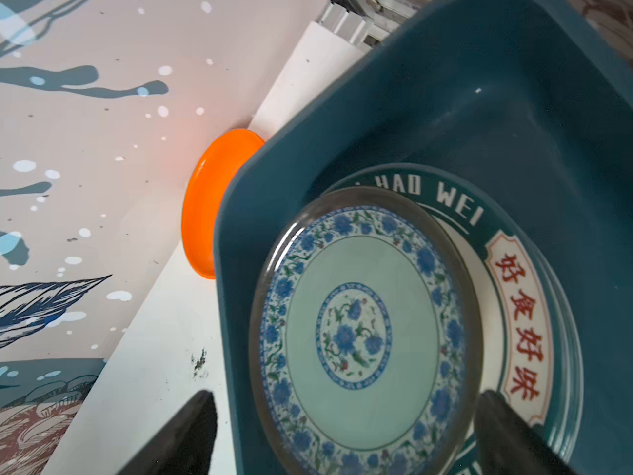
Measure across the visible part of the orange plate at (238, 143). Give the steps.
Actual size: about 14.8 cm
Opposite edges: (189, 262), (239, 128)
Size in pixels = sqrt((239 - 189)^2 + (262 - 128)^2) = 143 px
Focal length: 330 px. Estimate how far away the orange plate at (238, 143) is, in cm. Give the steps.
Distance from the camera = focal length * actual size / size in pixels = 330 * 14.8 / 143 = 34.2 cm
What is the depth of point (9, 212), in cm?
31.6
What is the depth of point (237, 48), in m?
0.34
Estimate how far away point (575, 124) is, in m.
0.17
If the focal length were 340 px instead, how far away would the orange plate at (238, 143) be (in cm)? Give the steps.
Distance from the camera = focal length * actual size / size in pixels = 340 * 14.8 / 143 = 35.2 cm
